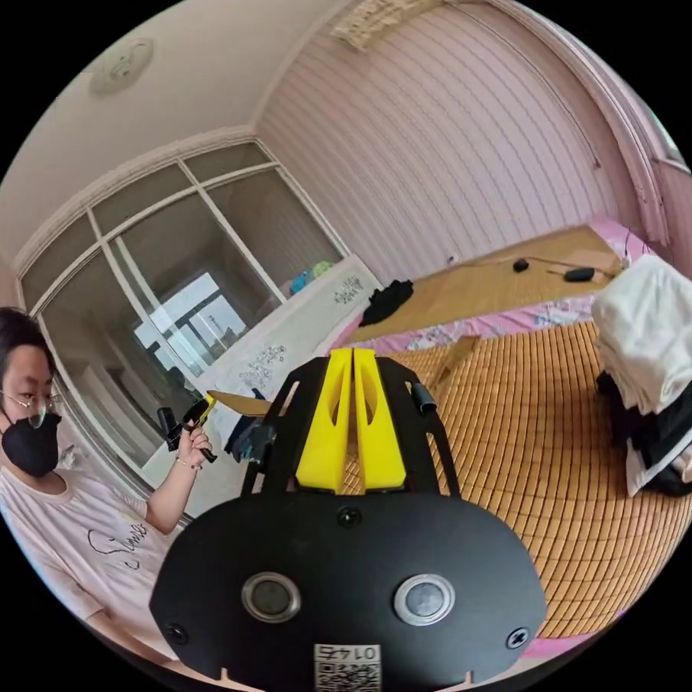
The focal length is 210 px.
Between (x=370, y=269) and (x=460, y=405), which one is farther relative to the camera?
(x=370, y=269)

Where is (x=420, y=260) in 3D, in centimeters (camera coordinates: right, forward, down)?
(62.5, 167.2, -72.5)

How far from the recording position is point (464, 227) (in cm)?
129.8

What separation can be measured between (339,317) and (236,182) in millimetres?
1794

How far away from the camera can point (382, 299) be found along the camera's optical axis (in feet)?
5.458

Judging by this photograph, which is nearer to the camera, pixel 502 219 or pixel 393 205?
pixel 502 219

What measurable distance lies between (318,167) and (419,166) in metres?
0.959

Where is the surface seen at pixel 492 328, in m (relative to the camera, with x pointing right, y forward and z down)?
(0.567, 0.722, -0.072)

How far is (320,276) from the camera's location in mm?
1743

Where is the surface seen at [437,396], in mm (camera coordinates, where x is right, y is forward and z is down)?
(296, 651, 164)

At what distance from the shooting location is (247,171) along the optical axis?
65.18 inches

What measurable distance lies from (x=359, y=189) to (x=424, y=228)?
0.648m

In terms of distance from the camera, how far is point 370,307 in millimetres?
1677

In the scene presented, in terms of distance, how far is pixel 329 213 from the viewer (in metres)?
1.864

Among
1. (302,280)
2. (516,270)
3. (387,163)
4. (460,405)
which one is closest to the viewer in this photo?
(460,405)

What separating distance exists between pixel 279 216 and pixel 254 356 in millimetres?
1508

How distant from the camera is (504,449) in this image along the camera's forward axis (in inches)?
15.18

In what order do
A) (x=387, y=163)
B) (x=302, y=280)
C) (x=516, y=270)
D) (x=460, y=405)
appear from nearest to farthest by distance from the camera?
(x=460, y=405) → (x=516, y=270) → (x=387, y=163) → (x=302, y=280)

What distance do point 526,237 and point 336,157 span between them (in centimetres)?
164.0

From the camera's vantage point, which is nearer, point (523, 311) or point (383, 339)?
point (523, 311)

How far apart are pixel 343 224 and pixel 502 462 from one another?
6.871 ft

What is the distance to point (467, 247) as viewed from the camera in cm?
137.7

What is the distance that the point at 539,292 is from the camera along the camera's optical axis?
2.158 ft
